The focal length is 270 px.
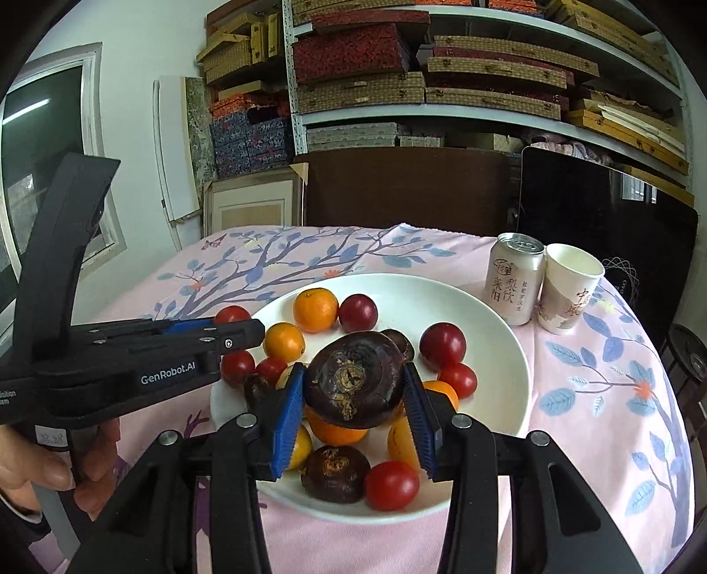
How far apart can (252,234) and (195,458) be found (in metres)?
0.55

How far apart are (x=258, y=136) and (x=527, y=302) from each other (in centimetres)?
141.0

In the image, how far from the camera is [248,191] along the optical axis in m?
1.17

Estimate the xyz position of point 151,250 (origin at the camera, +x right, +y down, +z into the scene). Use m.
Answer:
(-1.043, -0.259, 1.093)

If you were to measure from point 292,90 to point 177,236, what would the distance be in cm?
95.9

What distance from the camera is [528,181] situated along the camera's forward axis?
72.4 centimetres

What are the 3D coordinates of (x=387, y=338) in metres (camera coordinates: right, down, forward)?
(0.015, 0.017, 0.124)

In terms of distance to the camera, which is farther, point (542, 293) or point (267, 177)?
point (267, 177)

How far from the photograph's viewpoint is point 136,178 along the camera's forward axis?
2.956 ft

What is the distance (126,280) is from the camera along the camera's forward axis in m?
0.98

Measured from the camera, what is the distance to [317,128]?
3.342ft

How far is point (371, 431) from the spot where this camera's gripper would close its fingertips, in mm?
79

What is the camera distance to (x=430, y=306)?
0.28m

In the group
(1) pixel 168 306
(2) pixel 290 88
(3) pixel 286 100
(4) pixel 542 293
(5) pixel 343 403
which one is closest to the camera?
(5) pixel 343 403

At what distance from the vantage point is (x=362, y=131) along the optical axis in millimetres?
974

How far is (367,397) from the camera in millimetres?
107

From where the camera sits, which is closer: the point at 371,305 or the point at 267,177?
the point at 371,305

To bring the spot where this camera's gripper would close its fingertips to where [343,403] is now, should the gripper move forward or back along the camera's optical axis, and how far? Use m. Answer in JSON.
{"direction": "back", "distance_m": 0.023}

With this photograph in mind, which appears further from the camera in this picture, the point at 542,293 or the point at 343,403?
the point at 542,293

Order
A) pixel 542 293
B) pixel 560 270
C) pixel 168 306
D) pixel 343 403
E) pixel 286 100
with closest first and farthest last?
pixel 343 403, pixel 560 270, pixel 542 293, pixel 168 306, pixel 286 100

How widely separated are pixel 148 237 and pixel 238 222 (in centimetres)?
50.5

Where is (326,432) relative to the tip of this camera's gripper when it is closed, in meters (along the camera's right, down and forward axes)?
(-0.017, 0.039, 0.015)

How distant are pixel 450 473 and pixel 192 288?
1.492ft

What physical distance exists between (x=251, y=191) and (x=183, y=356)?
128.6 cm

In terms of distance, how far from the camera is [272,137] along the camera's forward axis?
1135mm

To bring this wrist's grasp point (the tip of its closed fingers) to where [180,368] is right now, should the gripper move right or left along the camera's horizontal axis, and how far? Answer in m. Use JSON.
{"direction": "left", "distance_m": 0.066}

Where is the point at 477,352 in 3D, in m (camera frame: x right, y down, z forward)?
(0.110, 0.046, 0.226)
